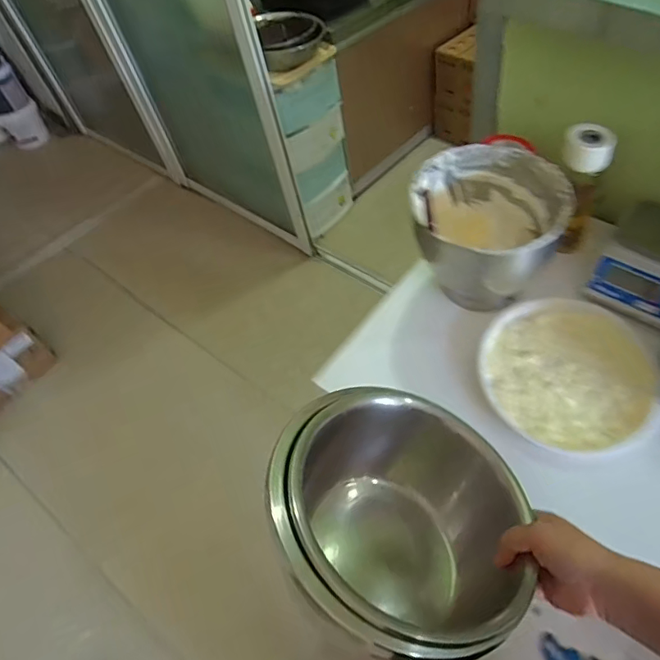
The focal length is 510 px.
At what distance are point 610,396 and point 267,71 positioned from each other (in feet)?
4.276

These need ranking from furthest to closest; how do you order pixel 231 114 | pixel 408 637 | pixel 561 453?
pixel 231 114 → pixel 561 453 → pixel 408 637

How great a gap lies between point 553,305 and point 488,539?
46.9cm

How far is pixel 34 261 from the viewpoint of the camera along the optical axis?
2.217 meters

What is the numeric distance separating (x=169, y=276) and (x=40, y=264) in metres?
0.475

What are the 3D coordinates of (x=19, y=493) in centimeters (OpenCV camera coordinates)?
(-91.0, 47.1, 180.9)

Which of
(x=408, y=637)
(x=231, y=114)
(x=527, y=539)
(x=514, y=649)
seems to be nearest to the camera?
(x=408, y=637)

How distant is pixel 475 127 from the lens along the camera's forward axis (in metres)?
1.053

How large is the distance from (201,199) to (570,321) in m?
2.138

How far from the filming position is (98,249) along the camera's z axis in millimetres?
2632

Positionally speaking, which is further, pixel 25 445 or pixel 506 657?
pixel 25 445

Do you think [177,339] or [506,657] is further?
[177,339]

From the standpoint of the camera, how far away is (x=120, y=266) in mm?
2562

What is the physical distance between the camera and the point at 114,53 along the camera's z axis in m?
2.038

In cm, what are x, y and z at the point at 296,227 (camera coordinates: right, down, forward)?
(-11.8, -41.1, 201.7)

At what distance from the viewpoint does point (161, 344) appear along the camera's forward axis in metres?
2.050

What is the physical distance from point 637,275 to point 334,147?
4.524ft

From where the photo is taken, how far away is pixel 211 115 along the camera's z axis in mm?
2128

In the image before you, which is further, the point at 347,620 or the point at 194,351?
the point at 194,351

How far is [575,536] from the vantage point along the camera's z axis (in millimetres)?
453

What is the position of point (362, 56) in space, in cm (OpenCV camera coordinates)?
(14.7, -120.8, 213.4)

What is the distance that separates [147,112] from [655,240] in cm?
209.6

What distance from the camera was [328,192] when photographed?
207.2cm
